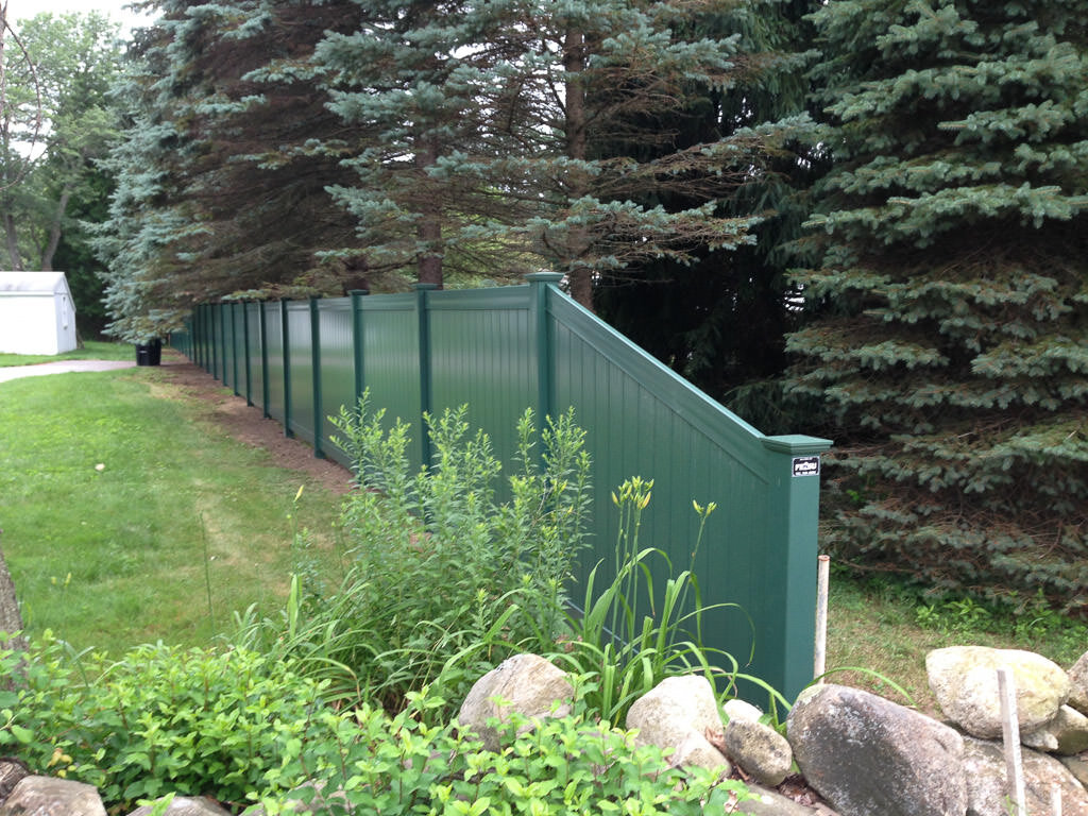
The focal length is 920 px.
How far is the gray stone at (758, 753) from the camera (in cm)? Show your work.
Edge pixels: (726, 726), (791, 774)
Actual size ≈ 22.5 cm
Size in pixels = √((791 - 726)² + (774 - 726)²) = 81 px
Distance = focal length × actual size / size in pixels = 920 × 22.5 / 81 = 255.6 cm
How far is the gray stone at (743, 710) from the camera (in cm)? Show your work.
Edge pixels: (722, 709), (763, 713)
Actual size ≈ 12.3 cm
Size in pixels = √((763 - 722)² + (713 - 709)²) = 41 px
Distance = focal length × actual size / size in pixels = 920 × 12.3 / 41 = 276.0 cm
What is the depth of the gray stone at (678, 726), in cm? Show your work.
Edge pixels: (625, 724), (723, 724)
Actual size ≈ 28.4 cm
Size in pixels = 723 - 625 = 98 px
Distance = focal length × actual size / size in pixels = 920 × 28.4 / 98 = 266.6 cm
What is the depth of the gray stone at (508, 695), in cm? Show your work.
Edge pixels: (459, 724), (565, 673)
Actual size ≈ 34.5 cm
Size in pixels = √((565 - 459)² + (724 - 673)²) = 118 px
Distance = focal length × actual size / size in pixels = 920 × 34.5 / 118 = 269.0 cm
